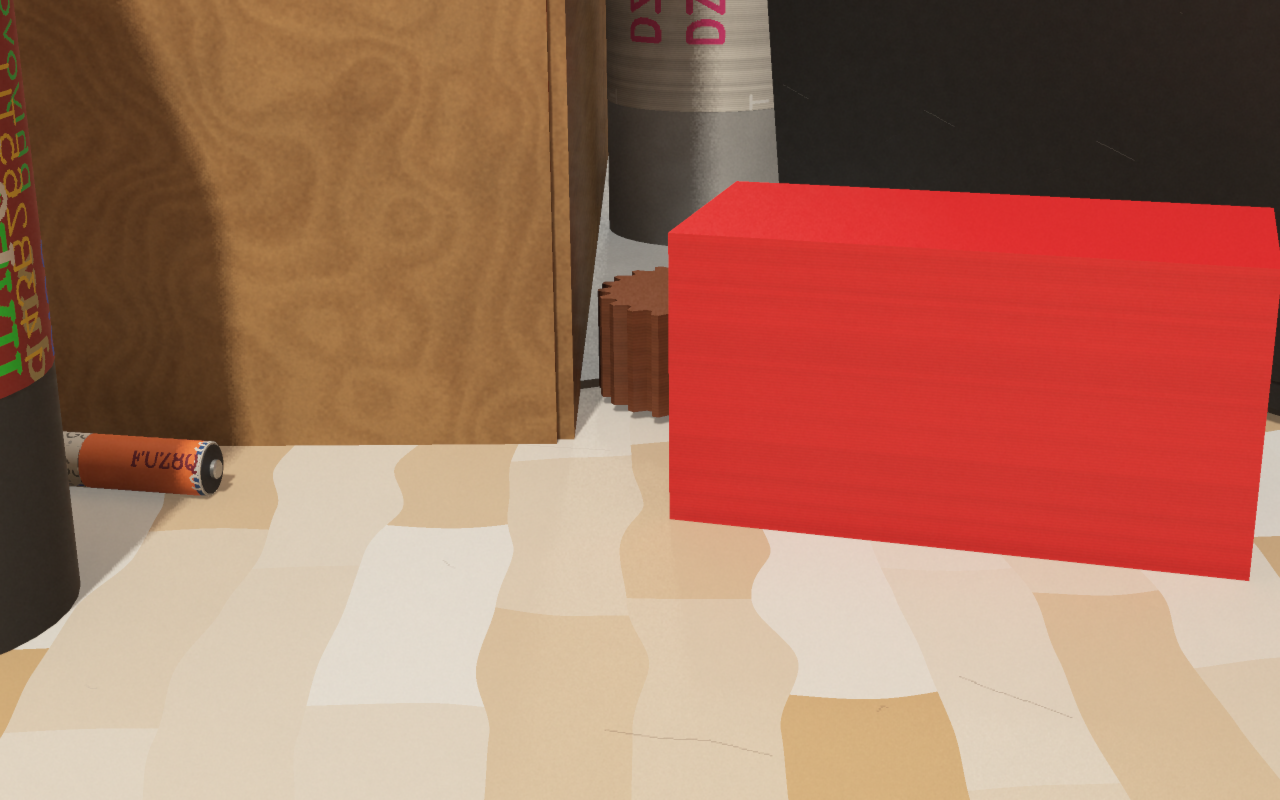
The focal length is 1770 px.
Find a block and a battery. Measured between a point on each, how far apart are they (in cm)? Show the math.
Block: pixel (975, 371), depth ≈ 29.9 cm
Battery: pixel (143, 463), depth ≈ 33.4 cm
Difference in the image plane ≈ 15.1 cm
Depth difference = 33.4 - 29.9 = 3.5 cm
Distance = sqrt(difference in the image plane^2 + depth difference^2) = sqrt(15.1^2 + 3.5^2) = 15.5 cm
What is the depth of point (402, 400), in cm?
36.2
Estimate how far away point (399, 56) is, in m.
0.341
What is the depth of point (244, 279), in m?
0.354
